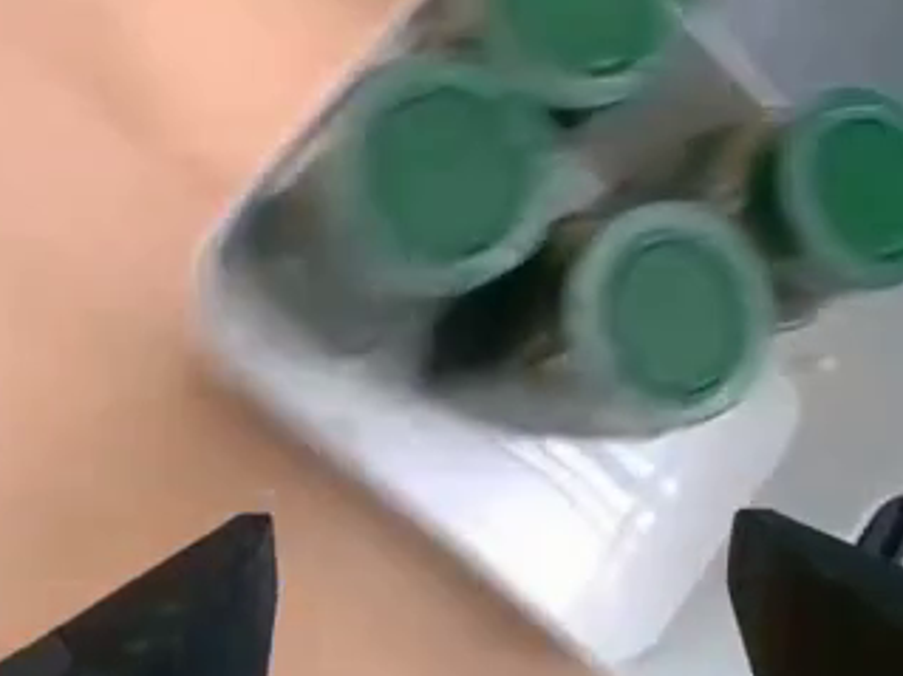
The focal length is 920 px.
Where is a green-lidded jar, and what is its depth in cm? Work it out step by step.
Location: (827, 179)
Edge pixels: (792, 113), (857, 286)
Span in the image = √((857 - 792)² + (286 - 113)²) = 185 px
Physical span ≈ 3.9 cm
Distance = focal length × physical span / span in the image = 920 × 3.9 / 185 = 19.4 cm
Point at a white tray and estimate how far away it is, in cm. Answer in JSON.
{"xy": [878, 420], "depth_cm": 28.4}
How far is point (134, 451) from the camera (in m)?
0.26
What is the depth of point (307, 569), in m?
0.28
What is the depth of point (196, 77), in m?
0.27
